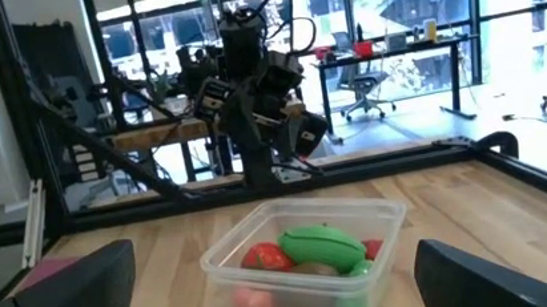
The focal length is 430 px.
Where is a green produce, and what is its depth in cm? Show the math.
Pixel: (321, 245)
Edges: (280, 236), (363, 256)
Size in the image = sqrt((363 - 280)**2 + (256 - 236)**2) = 85 px
Real size ~ 8.5 cm
Distance from the camera = focal length * real size / size in the image = 430 * 8.5 / 85 = 43.0 cm
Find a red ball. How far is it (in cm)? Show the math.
Pixel: (265, 257)
Edges: (246, 254), (289, 257)
Size in the image = sqrt((289 - 246)**2 + (257 - 254)**2) = 43 px
Real size ~ 4.6 cm
Distance from the camera = focal length * real size / size in the image = 430 * 4.6 / 43 = 46.0 cm
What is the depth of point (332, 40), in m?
4.402
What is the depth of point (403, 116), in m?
4.250
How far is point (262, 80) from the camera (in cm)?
56.9
